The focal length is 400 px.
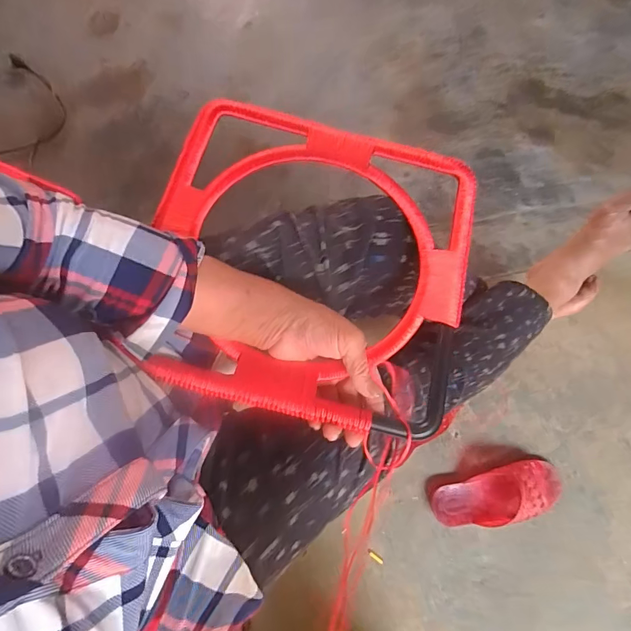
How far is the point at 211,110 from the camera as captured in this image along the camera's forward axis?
0.457 meters

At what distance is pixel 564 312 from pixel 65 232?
2.439 ft

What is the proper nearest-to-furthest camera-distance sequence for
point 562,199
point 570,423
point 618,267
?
1. point 570,423
2. point 618,267
3. point 562,199

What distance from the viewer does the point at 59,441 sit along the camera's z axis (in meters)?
0.228

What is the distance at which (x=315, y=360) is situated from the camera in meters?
0.388

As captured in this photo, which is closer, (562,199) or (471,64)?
(562,199)

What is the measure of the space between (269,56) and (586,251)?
0.951m

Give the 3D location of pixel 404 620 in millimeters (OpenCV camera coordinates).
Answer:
(146, 497, 648)

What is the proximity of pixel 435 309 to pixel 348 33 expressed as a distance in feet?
3.396

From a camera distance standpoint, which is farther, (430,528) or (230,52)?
(230,52)

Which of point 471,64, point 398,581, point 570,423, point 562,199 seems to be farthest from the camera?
point 471,64

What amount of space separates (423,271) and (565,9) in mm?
1234

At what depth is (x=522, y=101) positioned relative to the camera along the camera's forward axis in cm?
102.5

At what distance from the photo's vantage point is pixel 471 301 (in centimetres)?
60.6

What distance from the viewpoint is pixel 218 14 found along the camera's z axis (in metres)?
1.069

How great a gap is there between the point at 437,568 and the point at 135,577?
23.71 inches

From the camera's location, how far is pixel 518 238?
89.6 cm

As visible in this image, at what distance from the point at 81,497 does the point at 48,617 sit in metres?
0.054

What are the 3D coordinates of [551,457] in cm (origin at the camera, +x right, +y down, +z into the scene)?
(43.6, 26.3, 73.4)

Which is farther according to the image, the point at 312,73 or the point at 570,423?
the point at 312,73

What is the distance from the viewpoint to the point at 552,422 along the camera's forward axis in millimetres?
753

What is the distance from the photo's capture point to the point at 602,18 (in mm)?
1105

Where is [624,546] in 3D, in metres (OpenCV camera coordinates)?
(0.535, 0.400, 0.687)
